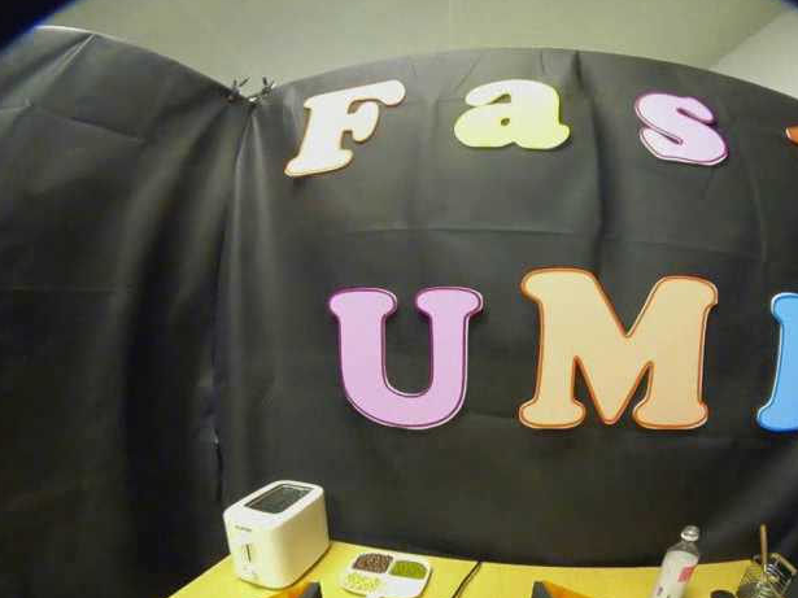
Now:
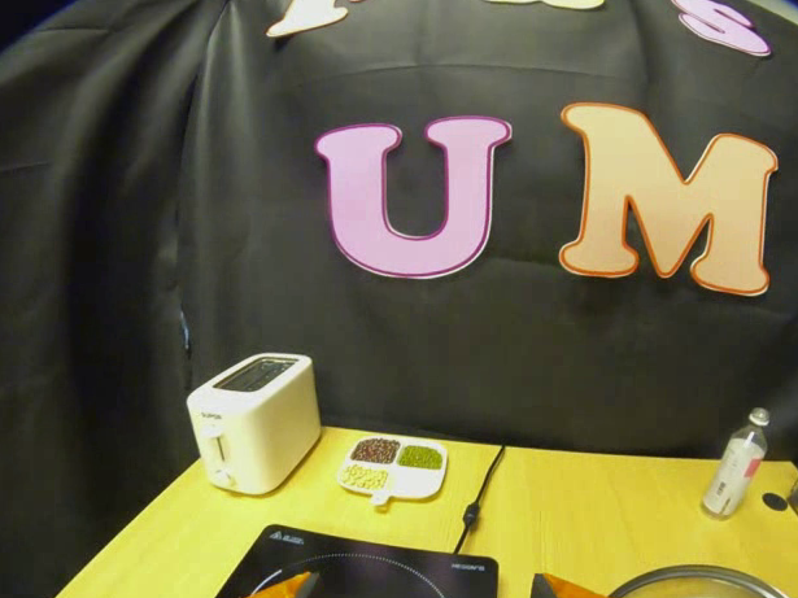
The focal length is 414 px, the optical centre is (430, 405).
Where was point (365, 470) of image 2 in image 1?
[362, 577]
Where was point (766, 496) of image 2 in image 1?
[714, 592]
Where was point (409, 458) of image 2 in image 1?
[399, 570]
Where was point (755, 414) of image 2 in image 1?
[686, 531]
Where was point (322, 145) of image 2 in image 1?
[333, 304]
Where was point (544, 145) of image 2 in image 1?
[509, 311]
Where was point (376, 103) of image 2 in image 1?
[377, 265]
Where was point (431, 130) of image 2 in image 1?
[419, 299]
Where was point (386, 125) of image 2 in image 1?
[384, 291]
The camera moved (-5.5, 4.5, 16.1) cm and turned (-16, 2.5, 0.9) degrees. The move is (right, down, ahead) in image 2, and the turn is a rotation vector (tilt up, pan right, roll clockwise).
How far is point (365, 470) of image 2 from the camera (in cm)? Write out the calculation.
In image 1: (362, 577)
Lens distortion: too large to triangulate
Depth ≈ 60.4 cm
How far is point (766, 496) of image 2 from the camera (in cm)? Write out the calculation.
In image 1: (714, 592)
Lens distortion: too large to triangulate
Depth ≈ 51.2 cm
